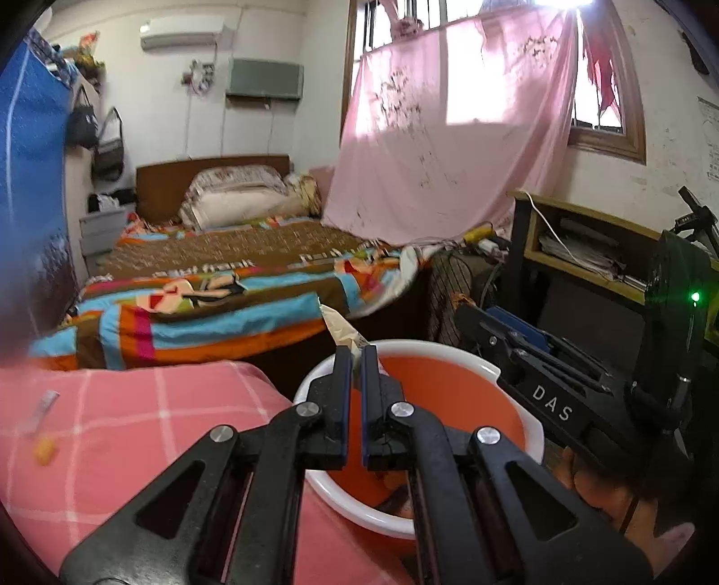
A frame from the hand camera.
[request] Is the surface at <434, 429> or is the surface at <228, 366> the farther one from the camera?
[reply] The farther one is the surface at <228, 366>.
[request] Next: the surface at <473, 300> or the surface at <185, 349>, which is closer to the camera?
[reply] The surface at <185, 349> is closest.
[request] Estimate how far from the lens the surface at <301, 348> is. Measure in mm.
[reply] It's 615 mm away.
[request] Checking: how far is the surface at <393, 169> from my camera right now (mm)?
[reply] I'd say 1340 mm.
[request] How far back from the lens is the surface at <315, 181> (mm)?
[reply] Close to 2061 mm.
